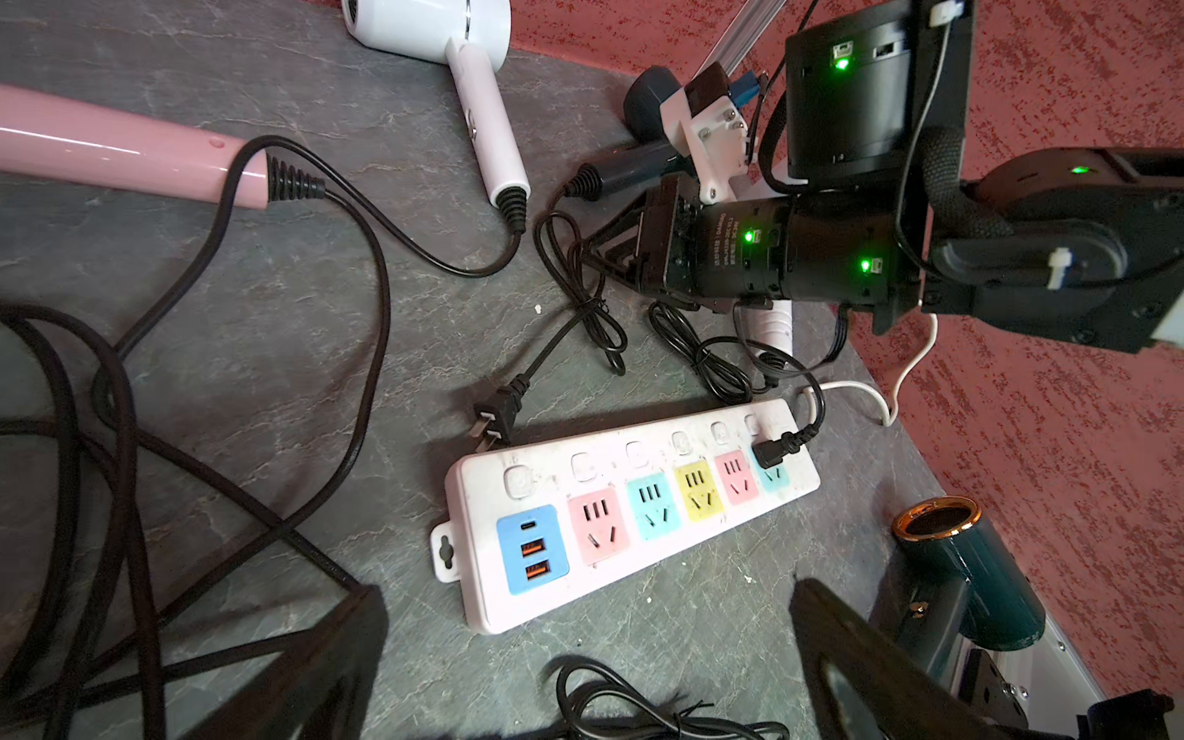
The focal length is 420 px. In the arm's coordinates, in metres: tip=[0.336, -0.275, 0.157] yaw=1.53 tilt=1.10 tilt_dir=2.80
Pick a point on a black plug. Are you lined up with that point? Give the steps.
Black plug: pixel (495, 412)
Spot straight below the gripper: (440, 621)
Gap right in the image ≈ 0.010 m
Gap up in the image ≈ 0.101 m
Image right, in the arm's axes = (cos(yaw), sin(yaw)) = (cos(1.53), sin(1.53)) = (0.041, 0.999)
Image up, in the arm's axes = (-sin(yaw), cos(yaw)) = (-0.999, 0.041)
Move = gap right * image right + gap up * image up = 0.010 * (0.041, 0.999) + 0.101 * (-0.999, 0.041) = (-0.100, 0.014) m
New position = tip + move = (0.336, -0.275) + (-0.100, 0.014) = (0.236, -0.261) m
Distance to move = sqrt((-0.100)^2 + 0.014^2) = 0.101 m
Lined up (within 0.02 m)? 0.101 >= 0.02, so no
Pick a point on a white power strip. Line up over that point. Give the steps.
White power strip: pixel (569, 512)
Spot straight below the gripper: (440, 621)
Gap right in the image ≈ 0.053 m
Gap up in the image ≈ 0.048 m
Image right, in the arm's axes = (cos(yaw), sin(yaw)) = (cos(1.53), sin(1.53)) = (0.041, 0.999)
Image up, in the arm's axes = (-sin(yaw), cos(yaw)) = (-0.999, 0.041)
Move = gap right * image right + gap up * image up = 0.053 * (0.041, 0.999) + 0.048 * (-0.999, 0.041) = (-0.046, 0.055) m
New position = tip + move = (0.336, -0.275) + (-0.046, 0.055) = (0.290, -0.220) m
Distance to move = sqrt((-0.046)^2 + 0.055^2) = 0.072 m
Already lined up (within 0.02 m)? 0.072 >= 0.02, so no
